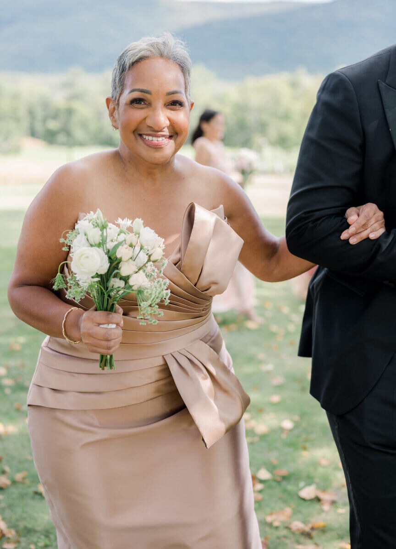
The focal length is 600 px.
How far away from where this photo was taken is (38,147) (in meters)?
25.6

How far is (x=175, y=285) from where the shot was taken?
99.4 inches

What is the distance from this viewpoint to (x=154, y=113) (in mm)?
2486

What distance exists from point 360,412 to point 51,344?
1.38m

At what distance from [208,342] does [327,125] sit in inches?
45.4

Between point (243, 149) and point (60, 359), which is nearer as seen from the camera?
point (60, 359)

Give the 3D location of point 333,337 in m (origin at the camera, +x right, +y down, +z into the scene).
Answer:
(0.54, 0.25, 2.36)

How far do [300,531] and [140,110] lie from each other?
9.67 ft

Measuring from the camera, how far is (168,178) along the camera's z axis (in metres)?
2.78

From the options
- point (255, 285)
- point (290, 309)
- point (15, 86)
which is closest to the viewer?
point (290, 309)

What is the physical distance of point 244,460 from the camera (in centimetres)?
287

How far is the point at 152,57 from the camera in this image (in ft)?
8.21

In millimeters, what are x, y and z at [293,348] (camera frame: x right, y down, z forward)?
(1243, 971, 7805)

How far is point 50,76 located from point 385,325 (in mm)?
29746

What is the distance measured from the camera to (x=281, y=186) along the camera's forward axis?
2466 cm

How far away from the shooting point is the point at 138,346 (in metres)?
2.56

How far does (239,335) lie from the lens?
8250 millimetres

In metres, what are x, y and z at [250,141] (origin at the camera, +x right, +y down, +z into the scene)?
(2.40, -6.10, 27.28)

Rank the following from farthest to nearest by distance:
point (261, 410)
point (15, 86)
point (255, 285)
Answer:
point (15, 86), point (255, 285), point (261, 410)

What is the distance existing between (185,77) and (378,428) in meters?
1.68

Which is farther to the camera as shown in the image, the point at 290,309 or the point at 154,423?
the point at 290,309

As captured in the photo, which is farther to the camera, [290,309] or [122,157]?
[290,309]

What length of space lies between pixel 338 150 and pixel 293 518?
2890mm
